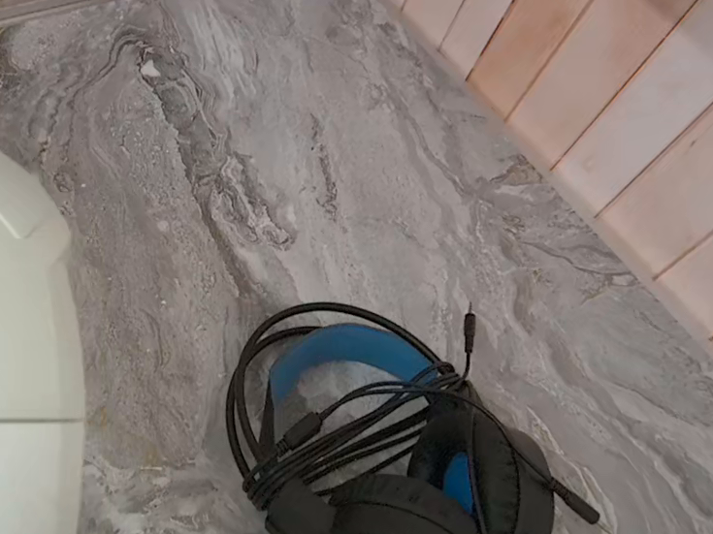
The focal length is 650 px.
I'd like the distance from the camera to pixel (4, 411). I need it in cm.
11.5 centimeters
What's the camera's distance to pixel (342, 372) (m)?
0.511 meters
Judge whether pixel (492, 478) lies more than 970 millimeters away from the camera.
No
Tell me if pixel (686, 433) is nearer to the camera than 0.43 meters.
No
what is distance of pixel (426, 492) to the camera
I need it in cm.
37.5 centimeters
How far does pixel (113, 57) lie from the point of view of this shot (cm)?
61.4 centimeters
